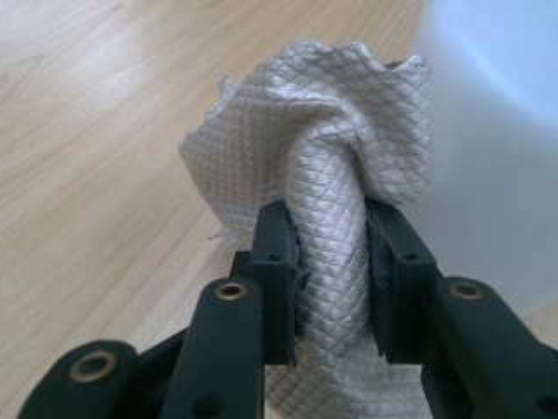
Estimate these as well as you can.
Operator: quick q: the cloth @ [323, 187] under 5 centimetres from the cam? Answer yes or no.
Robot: no
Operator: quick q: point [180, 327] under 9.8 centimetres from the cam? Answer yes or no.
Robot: no
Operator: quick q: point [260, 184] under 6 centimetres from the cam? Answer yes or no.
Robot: no
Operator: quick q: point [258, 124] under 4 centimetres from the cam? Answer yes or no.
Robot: no
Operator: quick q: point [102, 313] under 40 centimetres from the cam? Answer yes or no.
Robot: yes
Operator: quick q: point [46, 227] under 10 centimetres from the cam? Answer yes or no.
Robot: no
